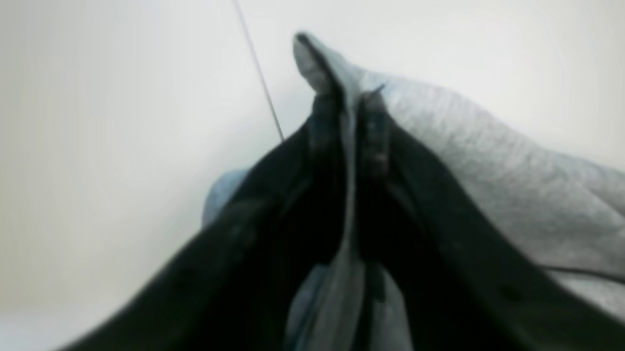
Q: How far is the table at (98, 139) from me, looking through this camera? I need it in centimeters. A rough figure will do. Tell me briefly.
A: The distance from the camera to the table at (98, 139) is 27cm.
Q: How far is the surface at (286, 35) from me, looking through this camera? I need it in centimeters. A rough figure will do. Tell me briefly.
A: The distance from the camera to the surface at (286, 35) is 28cm.
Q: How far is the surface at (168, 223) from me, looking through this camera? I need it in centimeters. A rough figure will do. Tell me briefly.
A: The distance from the camera to the surface at (168, 223) is 25cm.
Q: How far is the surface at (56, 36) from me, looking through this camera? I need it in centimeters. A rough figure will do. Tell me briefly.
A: The distance from the camera to the surface at (56, 36) is 29cm.
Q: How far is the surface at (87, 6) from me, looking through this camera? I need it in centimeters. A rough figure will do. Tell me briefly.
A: The distance from the camera to the surface at (87, 6) is 30cm.
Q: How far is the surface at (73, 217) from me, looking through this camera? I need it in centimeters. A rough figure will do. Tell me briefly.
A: The distance from the camera to the surface at (73, 217) is 25cm.
